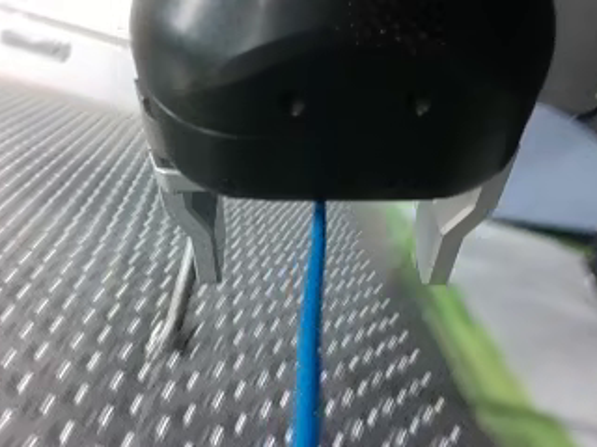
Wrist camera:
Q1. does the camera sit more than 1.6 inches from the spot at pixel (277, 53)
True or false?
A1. True.

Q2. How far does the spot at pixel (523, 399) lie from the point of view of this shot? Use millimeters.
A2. The spot at pixel (523, 399) sits about 306 millimeters away.

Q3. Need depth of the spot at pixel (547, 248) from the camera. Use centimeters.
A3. I'd say 69.1 centimeters.

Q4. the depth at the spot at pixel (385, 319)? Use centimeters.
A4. About 34.5 centimeters.

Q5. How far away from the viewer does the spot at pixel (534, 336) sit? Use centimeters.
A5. 40.4 centimeters, roughly.

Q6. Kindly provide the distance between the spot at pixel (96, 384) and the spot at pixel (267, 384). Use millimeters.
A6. Around 72 millimeters.

